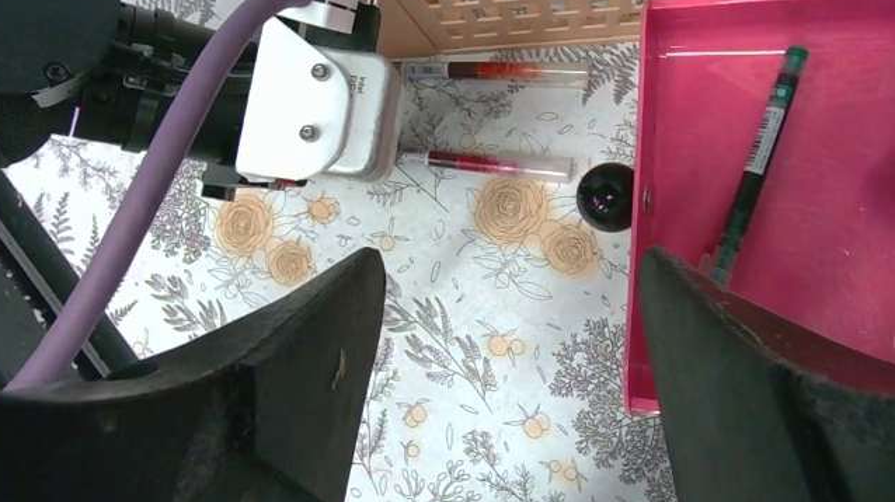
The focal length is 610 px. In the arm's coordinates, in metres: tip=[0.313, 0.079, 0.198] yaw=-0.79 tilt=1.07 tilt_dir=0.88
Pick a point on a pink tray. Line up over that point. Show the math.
Pink tray: pixel (867, 236)
Where the gripper would land: (581, 281)
Offset right in the picture ≈ 0.124 m
Offset up in the picture ≈ 0.015 m
Picture right, in the arm's axes = (cos(yaw), sin(yaw)) = (cos(-0.79), sin(-0.79)) = (0.704, -0.710)
Picture up, in the arm's axes = (-sin(yaw), cos(yaw)) = (0.710, 0.704)
Move = offset right × picture right + offset up × picture up = 0.124 × (0.704, -0.710) + 0.015 × (0.710, 0.704) = (0.098, -0.077) m
Target = tip + move = (0.313, 0.079) + (0.098, -0.077) = (0.411, 0.002) m
Length of the move = √(0.098² + (-0.077)²) = 0.125 m
Lined up before the move (within 0.02 m)? 0.125 ≥ 0.02, so no
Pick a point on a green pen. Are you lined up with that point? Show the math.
Green pen: pixel (755, 159)
Where the gripper would land: (581, 281)
Offset right in the picture ≈ 0.082 m
Offset up in the picture ≈ 0.048 m
Picture right, in the arm's axes = (cos(yaw), sin(yaw)) = (cos(-0.79), sin(-0.79)) = (0.704, -0.710)
Picture up, in the arm's axes = (-sin(yaw), cos(yaw)) = (0.710, 0.704)
Move = offset right × picture right + offset up × picture up = 0.082 × (0.704, -0.710) + 0.048 × (0.710, 0.704) = (0.092, -0.024) m
Target = tip + move = (0.313, 0.079) + (0.092, -0.024) = (0.405, 0.055) m
Length of the move = √(0.092² + (-0.024)²) = 0.095 m
Lined up (within 0.02 m)? 0.095 ≥ 0.02, so no
